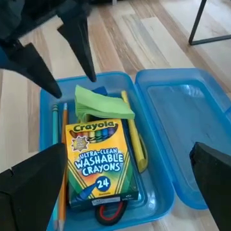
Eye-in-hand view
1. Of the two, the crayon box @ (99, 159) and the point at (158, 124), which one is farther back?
point at (158, 124)
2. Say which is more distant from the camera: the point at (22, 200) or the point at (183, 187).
point at (183, 187)
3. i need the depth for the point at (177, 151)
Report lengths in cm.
29.3
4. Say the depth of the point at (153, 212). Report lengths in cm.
24.2
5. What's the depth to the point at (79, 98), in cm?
27.3
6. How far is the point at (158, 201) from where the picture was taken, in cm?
24.8
